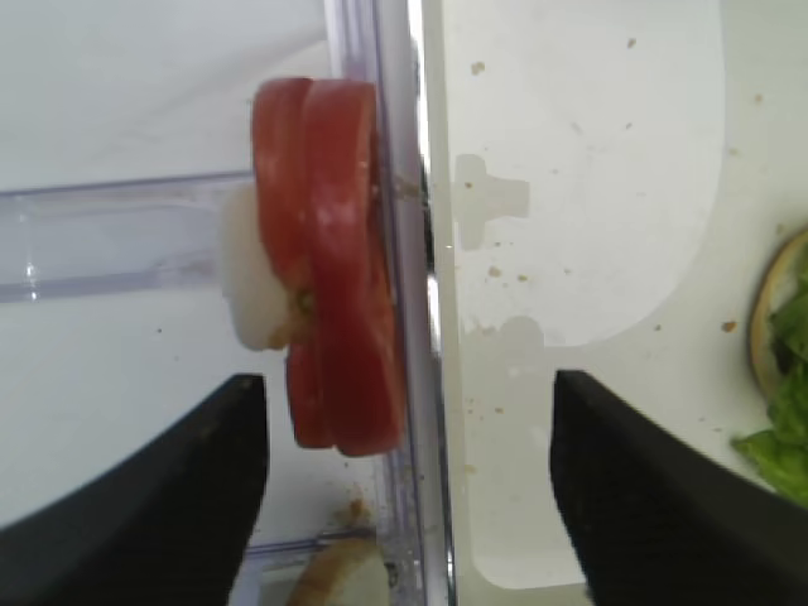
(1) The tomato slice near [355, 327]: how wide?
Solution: 1.7 cm
